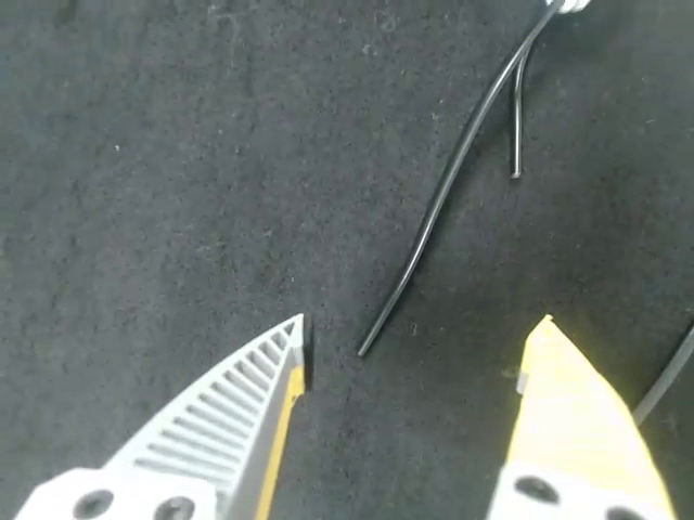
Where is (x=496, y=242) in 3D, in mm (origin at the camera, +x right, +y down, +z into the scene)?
(58, -4, 178)

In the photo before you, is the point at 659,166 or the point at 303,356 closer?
the point at 303,356

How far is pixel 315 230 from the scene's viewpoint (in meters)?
0.174

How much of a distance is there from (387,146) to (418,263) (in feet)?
0.142

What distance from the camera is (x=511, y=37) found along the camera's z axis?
17.9cm

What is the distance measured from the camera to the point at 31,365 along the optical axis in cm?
16.8

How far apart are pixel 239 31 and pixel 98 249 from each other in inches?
3.56

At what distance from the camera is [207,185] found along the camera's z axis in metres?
0.173

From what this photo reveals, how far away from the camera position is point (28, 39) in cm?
17.1

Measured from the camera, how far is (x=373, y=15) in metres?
0.177

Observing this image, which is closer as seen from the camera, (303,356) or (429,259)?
(303,356)

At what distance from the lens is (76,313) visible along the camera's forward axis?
0.169 meters

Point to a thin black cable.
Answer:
[446, 182]

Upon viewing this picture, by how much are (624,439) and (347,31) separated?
0.495ft

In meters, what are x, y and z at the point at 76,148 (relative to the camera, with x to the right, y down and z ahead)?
(-0.089, -0.036, 0.171)

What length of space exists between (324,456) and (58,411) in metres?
0.092

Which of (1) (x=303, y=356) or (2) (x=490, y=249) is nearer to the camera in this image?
(1) (x=303, y=356)

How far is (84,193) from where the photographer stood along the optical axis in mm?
170
